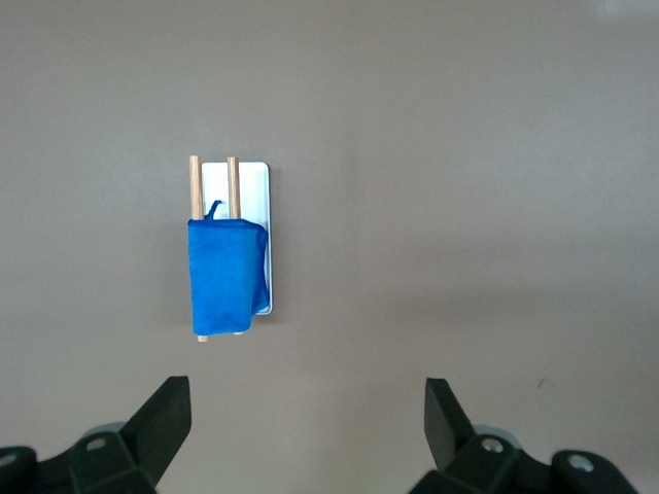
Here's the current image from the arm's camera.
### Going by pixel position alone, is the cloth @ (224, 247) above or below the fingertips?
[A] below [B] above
[B] above

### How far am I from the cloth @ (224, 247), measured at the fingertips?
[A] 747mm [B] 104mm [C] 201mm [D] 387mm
[D] 387mm

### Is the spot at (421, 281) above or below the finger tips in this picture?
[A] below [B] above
[B] above

